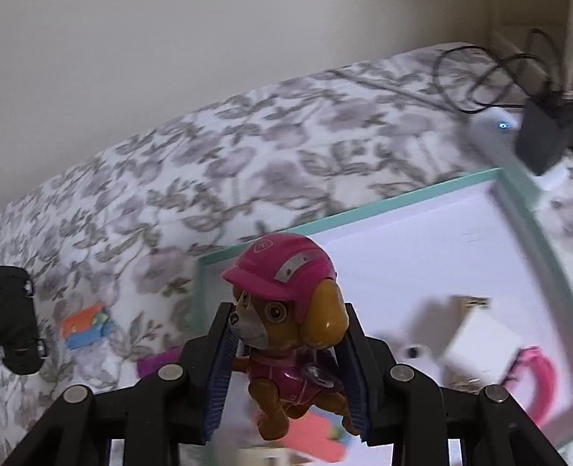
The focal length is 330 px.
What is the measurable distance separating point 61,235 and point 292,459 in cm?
47.4

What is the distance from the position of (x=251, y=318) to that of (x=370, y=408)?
4.7 cm

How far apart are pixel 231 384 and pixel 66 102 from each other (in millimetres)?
563

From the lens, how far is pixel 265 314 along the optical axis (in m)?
0.100

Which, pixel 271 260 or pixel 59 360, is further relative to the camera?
pixel 59 360

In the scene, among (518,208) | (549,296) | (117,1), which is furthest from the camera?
(117,1)

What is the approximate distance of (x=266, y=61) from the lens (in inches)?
17.95

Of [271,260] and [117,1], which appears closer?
[271,260]

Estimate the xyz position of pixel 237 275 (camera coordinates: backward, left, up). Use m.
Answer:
(-0.103, 0.016, -0.014)

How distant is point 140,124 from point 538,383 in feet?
2.129

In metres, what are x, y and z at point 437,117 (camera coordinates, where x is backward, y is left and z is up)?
(-0.329, -0.175, 0.132)

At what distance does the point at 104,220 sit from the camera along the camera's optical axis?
0.415 meters

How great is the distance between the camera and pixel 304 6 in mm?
393

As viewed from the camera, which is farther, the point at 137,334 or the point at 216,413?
the point at 137,334

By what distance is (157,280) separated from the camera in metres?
0.326

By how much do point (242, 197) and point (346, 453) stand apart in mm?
268

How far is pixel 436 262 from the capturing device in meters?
0.245

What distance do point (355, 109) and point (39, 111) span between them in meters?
0.585

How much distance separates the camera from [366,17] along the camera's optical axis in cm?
40.8

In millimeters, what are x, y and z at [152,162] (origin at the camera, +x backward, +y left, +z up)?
(-451, 201, 105)

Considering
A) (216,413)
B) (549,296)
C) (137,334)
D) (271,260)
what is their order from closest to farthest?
(216,413) < (271,260) < (549,296) < (137,334)

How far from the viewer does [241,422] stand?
221 millimetres

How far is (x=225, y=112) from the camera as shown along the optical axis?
1.503 ft
